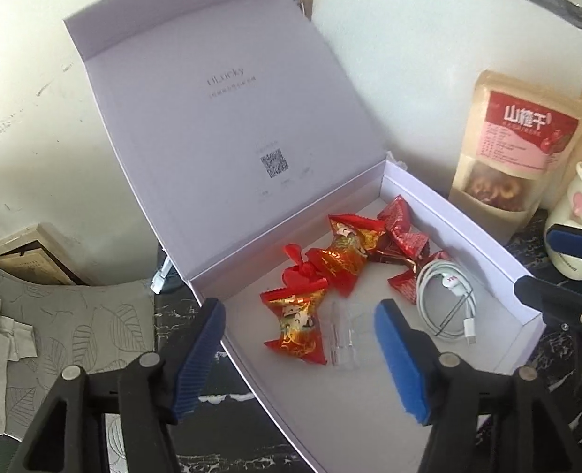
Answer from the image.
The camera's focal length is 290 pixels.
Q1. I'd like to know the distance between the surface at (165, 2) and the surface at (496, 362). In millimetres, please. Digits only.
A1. 438

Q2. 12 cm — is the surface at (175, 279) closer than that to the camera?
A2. No

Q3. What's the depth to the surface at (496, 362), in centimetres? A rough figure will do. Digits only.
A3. 19

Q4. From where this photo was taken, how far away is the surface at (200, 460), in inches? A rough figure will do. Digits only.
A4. 7

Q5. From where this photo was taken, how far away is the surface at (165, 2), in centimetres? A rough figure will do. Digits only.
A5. 17

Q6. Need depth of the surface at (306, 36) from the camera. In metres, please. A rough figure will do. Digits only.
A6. 0.24

